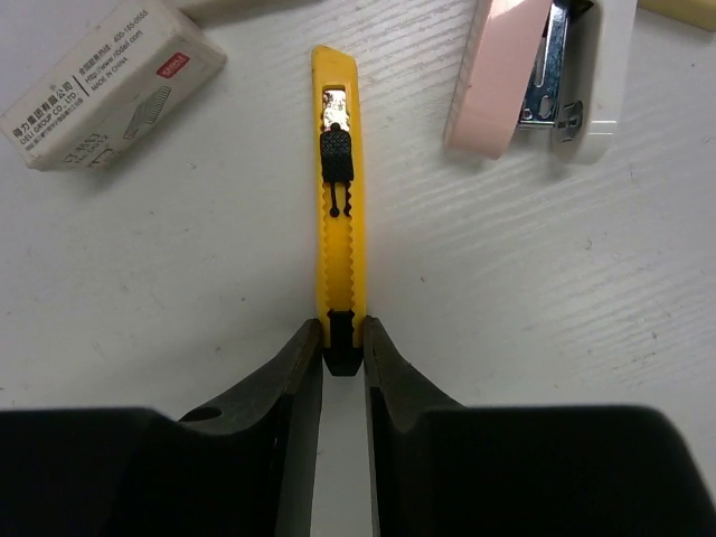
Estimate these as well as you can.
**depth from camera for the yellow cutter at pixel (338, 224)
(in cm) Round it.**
14

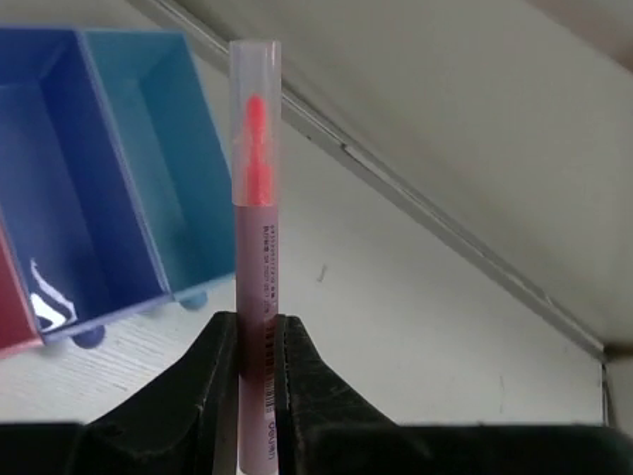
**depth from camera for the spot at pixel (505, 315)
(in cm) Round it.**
69

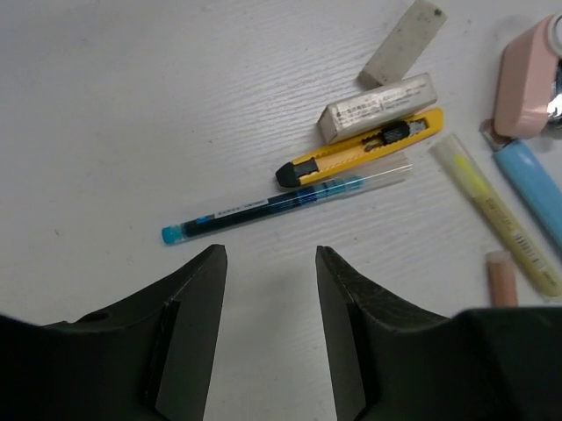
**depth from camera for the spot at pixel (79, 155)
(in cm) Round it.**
19

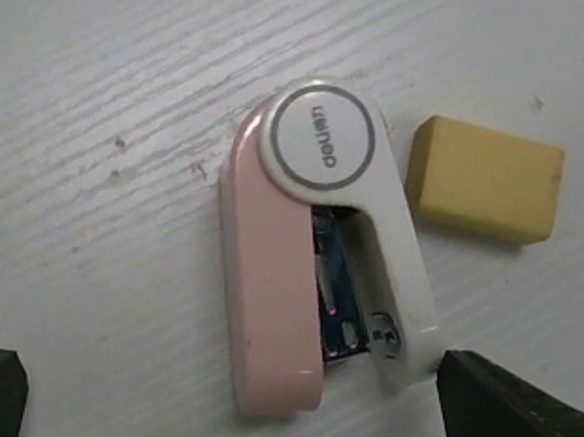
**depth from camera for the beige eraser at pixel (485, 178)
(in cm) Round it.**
17

